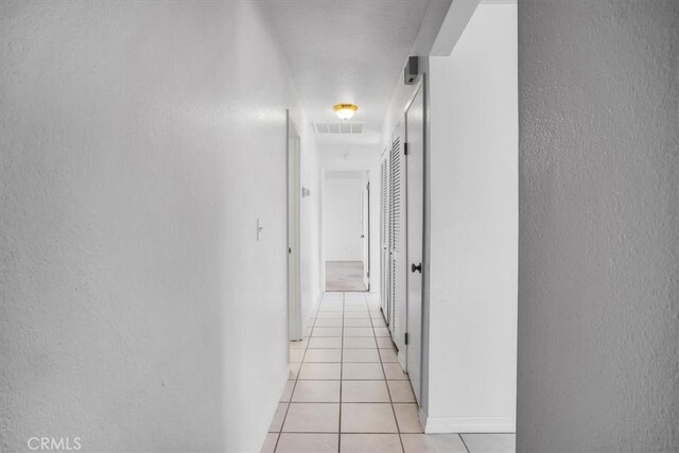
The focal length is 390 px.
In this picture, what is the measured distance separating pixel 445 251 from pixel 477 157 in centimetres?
57

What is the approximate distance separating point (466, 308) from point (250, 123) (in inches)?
61.5

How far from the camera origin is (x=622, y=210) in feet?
2.03

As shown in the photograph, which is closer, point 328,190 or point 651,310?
point 651,310

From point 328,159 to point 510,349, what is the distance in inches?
189

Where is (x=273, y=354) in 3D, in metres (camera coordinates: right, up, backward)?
(-0.42, -0.81, -2.46)

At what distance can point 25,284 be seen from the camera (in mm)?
579

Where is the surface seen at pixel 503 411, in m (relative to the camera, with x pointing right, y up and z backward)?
(0.95, -1.08, -2.28)

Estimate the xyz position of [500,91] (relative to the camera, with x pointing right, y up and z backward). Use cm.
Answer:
(92, 77, -225)

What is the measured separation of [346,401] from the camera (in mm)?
2615

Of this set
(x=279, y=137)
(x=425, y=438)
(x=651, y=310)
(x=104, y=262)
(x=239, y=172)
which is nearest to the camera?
(x=651, y=310)

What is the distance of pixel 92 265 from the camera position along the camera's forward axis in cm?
72

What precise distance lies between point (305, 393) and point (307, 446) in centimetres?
65

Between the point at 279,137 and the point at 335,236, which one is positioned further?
the point at 335,236

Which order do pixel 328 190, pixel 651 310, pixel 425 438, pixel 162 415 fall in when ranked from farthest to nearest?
pixel 328 190
pixel 425 438
pixel 162 415
pixel 651 310

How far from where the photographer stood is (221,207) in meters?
1.47

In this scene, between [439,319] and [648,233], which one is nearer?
[648,233]

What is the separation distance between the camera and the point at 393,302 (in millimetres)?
3977

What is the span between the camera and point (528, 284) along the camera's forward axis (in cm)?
96

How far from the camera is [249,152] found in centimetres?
189

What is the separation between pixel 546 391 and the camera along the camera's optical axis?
866 millimetres

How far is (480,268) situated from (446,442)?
0.98 m

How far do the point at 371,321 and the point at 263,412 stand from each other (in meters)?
2.64
